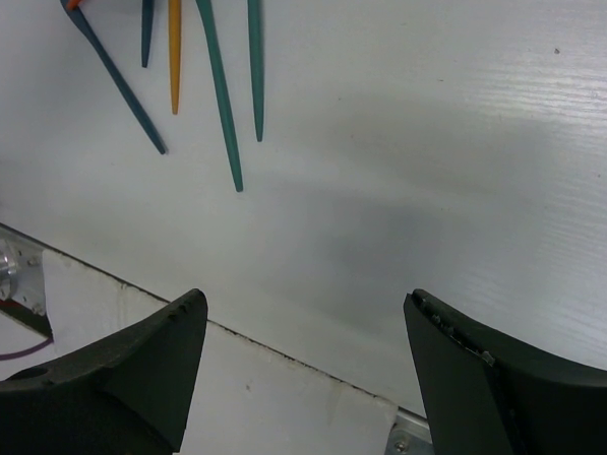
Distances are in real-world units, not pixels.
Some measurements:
dist pixel (x=255, y=9) to pixel (x=149, y=104): 122 mm.
pixel (x=47, y=414) depth: 59 mm.
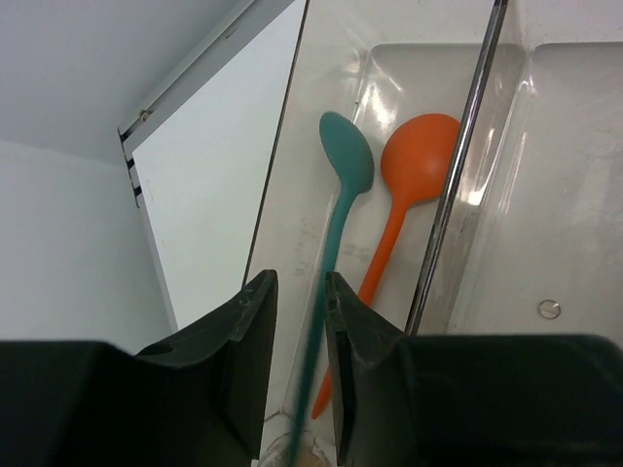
dist pixel (x=47, y=139) to pixel (x=559, y=396): 449 mm.
pixel (x=559, y=396) depth: 32 mm.
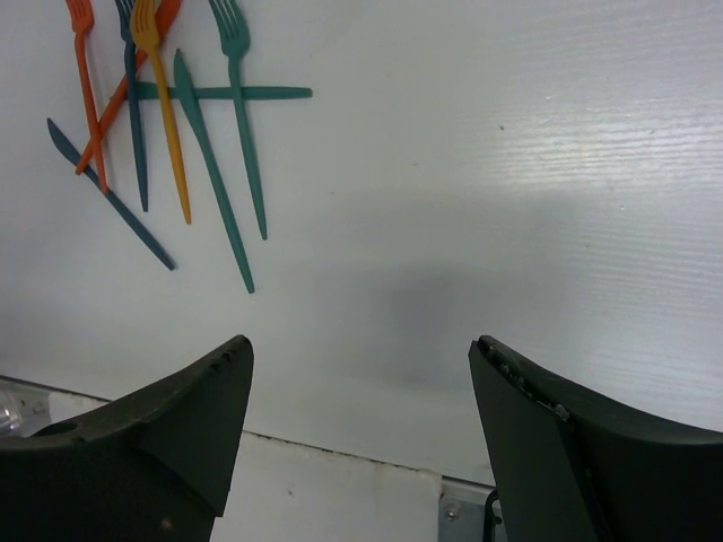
dist pixel (x=223, y=186) to pixel (x=289, y=491): 248 mm.
pixel (x=185, y=80) depth: 329 mm.
